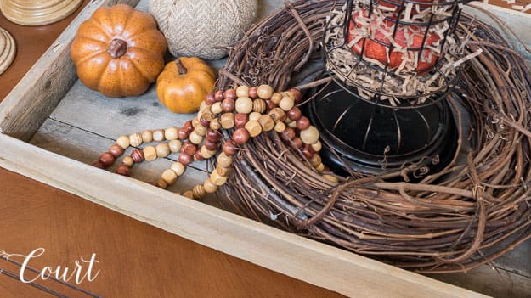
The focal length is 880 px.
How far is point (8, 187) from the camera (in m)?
0.96
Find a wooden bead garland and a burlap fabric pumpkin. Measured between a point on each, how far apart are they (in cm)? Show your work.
Wooden bead garland: at (213, 135), depth ≈ 94.6 cm
Burlap fabric pumpkin: at (201, 7), depth ≈ 104.4 cm
Offset across the image ≈ 14.3 cm
Depth offset = 104.4 - 94.6 = 9.8 cm
Straight-line distance = sqrt(offset across the image^2 + depth offset^2) = sqrt(14.3^2 + 9.8^2) = 17.3 cm
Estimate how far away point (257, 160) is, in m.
0.90
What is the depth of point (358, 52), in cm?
88.8
